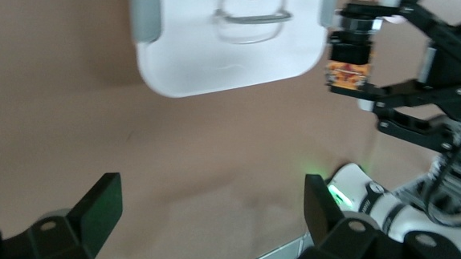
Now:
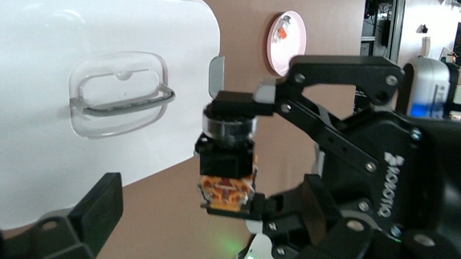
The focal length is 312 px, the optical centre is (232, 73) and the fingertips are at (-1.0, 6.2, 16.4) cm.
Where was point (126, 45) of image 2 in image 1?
out of view
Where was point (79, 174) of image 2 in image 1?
[216, 69]
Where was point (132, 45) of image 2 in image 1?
out of view
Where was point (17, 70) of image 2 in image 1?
out of view
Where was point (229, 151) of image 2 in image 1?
[354, 42]
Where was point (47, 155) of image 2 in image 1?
[197, 50]
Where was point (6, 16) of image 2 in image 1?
out of view
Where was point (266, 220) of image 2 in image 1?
[375, 98]
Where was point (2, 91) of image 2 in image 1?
out of view
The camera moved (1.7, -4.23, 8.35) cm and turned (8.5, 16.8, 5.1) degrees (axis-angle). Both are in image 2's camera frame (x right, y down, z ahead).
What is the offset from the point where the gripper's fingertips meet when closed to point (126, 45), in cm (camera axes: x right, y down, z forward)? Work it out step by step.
In image 1: out of view, so can't triangulate
Depth ≈ 35.6 cm
Right of the camera = (x − centre x) × depth / focal length = (126 − 232) × 35.6 / 312 = -12.1 cm
Down from the camera = (y − centre y) × depth / focal length = (45 − 73) × 35.6 / 312 = -3.2 cm
Offset = (right, down, depth) − fingertips = (-12.1, -3.2, 35.6) − (-1.0, 6.2, 16.4) = (-11.1, -9.4, 19.2) cm
Would the fingertips close on that exact spot? no
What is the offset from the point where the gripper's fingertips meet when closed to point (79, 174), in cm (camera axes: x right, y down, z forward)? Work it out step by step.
In image 1: (216, 69)
Lens distortion: small
Without the rotation = (216, 69) rotated by (-8.5, -16.8, -5.1) degrees = (121, 123)
Parallax in y = 123 − 174 = -51 px
Pixels from centre = 123 − 73 = 50 px
Depth = (focal length × move down − pixels from centre × move ahead) / parallax = (312 × (-4.23) − 50 × 8.35) / (-51) = (-1319.76 − 417.5) / (-51) = -1737.26 / (-51) = 34.1 cm
Right of the camera ≈ -16.8 cm
Down from the camera ≈ 11.2 cm
Offset = (right, down, depth) − fingertips = (-16.8, 11.2, 34.1) − (-1.0, 6.2, 16.4) = (-15.8, 5.0, 17.7) cm
Would the fingertips close on that exact spot? no
